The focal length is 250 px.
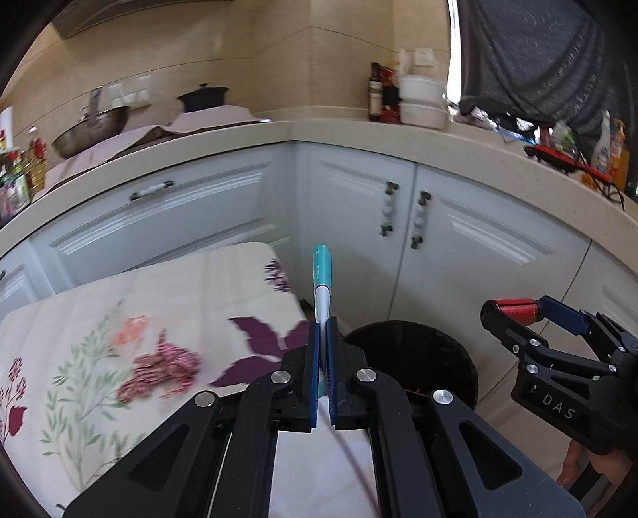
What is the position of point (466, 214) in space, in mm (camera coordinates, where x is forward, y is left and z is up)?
(368, -252, 94)

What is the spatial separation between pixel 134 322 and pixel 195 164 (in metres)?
0.44

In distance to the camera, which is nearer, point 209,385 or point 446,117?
point 209,385

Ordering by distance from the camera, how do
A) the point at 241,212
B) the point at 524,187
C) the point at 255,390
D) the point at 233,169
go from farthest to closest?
the point at 241,212, the point at 233,169, the point at 524,187, the point at 255,390

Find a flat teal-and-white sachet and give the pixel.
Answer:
[321, 279]

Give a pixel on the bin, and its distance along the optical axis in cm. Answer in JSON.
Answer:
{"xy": [438, 358], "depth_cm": 44.6}

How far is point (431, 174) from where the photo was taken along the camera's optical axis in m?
0.39

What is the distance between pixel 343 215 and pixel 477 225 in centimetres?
35.1

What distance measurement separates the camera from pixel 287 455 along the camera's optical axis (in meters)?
0.14

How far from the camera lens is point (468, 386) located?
0.35 metres

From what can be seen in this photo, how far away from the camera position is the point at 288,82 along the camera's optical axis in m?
0.72

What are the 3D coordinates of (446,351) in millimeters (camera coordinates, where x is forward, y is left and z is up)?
(431, -253, -170)

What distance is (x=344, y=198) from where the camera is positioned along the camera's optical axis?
1.969 ft

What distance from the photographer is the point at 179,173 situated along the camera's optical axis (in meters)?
0.49

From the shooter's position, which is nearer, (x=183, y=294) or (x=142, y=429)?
(x=142, y=429)

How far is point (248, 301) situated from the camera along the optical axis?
0.900 feet

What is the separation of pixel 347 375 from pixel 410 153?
0.41 m

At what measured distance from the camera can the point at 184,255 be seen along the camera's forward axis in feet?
1.99

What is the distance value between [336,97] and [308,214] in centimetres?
45.7
